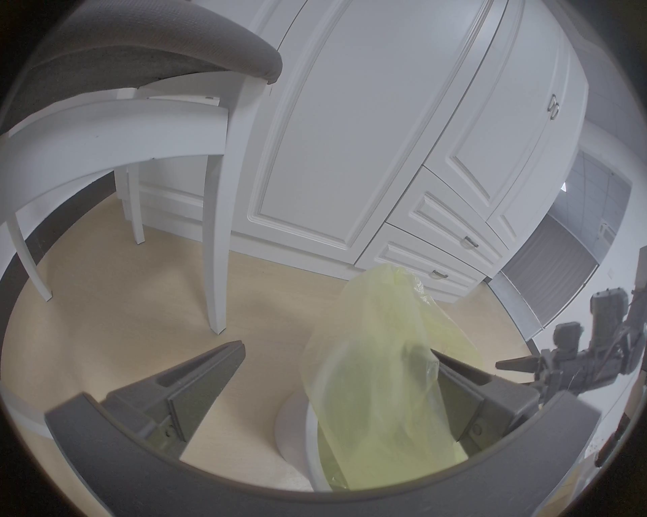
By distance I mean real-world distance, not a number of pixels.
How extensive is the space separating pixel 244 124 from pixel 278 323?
0.400 meters

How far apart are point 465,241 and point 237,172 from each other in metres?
0.739

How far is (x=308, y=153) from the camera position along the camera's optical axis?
13.47 inches

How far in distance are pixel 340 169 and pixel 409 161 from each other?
17.3 cm

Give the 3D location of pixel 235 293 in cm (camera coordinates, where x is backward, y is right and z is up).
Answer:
(-41.5, -22.7, -8.6)

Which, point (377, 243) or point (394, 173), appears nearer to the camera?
point (394, 173)

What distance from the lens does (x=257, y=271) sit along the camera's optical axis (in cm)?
49.9

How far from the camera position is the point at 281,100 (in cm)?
26.3

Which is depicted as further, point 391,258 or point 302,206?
point 391,258

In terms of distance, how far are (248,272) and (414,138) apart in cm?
55.6

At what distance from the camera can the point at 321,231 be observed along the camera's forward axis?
483 mm

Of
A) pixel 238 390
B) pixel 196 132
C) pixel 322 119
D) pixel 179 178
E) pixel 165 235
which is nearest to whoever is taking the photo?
pixel 196 132

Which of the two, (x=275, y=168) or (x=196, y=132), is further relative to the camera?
(x=275, y=168)

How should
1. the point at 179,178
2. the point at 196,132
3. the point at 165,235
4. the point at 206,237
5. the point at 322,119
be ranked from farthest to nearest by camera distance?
the point at 165,235 → the point at 179,178 → the point at 322,119 → the point at 206,237 → the point at 196,132

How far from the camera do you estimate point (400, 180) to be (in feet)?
1.298

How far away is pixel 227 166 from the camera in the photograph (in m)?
0.133

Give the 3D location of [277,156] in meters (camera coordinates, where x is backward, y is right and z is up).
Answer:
(-0.339, -0.100, 0.224)

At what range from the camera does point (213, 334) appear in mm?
315

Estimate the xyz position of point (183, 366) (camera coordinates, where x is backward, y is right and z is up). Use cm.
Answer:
(-5.2, -5.7, -4.4)

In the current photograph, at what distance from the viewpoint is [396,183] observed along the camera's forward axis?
400 mm

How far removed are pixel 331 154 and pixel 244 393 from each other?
20.36 inches

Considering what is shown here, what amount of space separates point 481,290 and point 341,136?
2.122 meters

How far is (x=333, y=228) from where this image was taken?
1.568 feet
